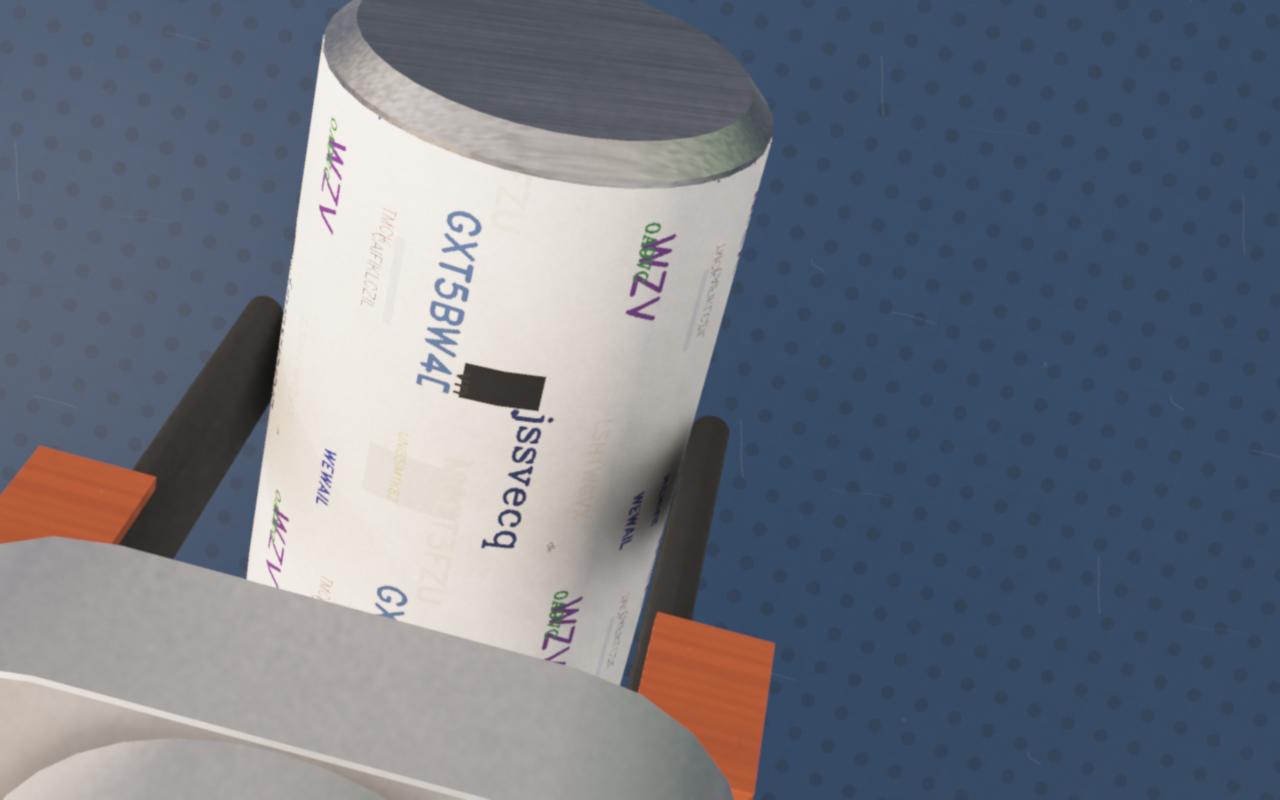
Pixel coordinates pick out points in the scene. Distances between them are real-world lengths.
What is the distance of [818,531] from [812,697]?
0.105m

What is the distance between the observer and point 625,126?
0.861 ft

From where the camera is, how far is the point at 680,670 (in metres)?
0.246

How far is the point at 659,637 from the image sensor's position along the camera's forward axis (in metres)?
0.251

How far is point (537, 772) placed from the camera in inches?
7.87

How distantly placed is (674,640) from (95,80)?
1.031 m

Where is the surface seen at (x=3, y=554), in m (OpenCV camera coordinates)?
(-0.070, 0.017, 0.216)

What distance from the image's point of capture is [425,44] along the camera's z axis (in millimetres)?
271

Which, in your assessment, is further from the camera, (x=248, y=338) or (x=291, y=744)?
(x=248, y=338)

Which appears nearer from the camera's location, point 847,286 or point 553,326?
point 553,326

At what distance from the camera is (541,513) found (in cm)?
28.5

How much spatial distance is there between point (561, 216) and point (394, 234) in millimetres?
24

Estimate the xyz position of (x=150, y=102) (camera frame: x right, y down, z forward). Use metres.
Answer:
(-0.301, -0.183, 1.199)

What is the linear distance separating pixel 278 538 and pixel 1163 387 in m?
0.984

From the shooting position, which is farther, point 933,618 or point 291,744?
point 933,618

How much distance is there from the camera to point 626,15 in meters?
0.298

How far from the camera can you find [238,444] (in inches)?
11.70
